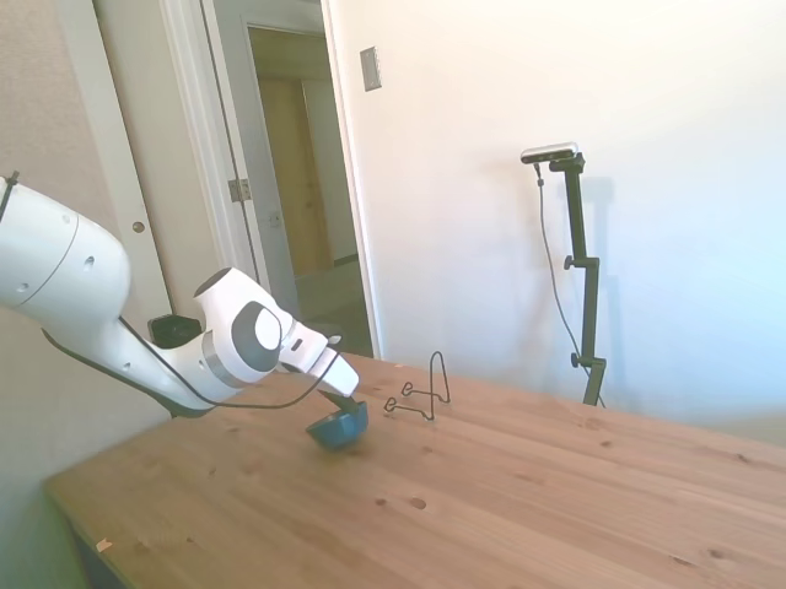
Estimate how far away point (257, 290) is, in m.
0.712
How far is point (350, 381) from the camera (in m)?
0.744
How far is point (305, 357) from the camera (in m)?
0.710
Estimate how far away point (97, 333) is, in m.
0.506
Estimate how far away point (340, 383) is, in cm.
73.3
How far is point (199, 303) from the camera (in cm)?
67.9
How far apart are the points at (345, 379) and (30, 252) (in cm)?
43.4
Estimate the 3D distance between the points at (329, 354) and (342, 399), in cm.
14.1
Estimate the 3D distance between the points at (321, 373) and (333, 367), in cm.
2.1
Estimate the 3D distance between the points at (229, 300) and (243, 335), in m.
0.070
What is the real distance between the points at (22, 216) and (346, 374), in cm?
45.0
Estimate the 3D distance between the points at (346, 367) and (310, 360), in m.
0.061
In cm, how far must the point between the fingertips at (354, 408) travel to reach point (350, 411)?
1.7
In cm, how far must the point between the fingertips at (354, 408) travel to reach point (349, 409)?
2.0
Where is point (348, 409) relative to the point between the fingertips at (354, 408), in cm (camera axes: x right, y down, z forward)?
-0.9, -0.3, -2.1
